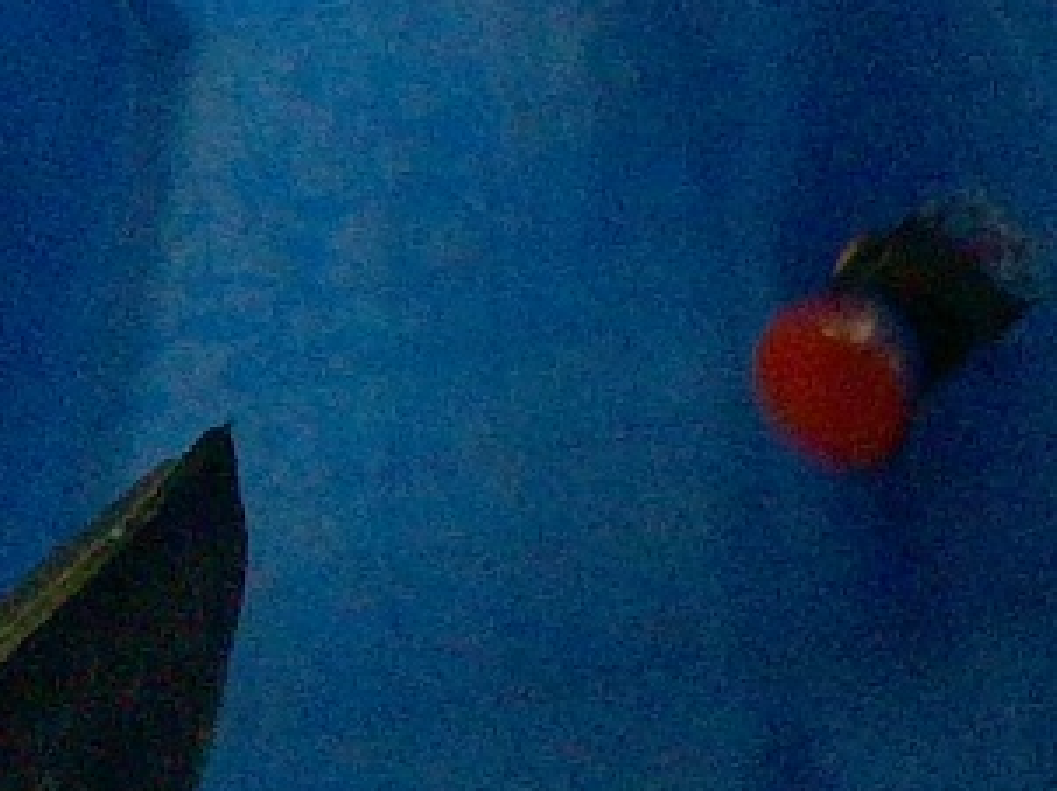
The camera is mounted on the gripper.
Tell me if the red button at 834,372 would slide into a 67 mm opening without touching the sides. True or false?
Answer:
true
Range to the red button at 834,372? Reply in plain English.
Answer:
In camera coordinates, the red button at 834,372 has a depth of 12.9 in.
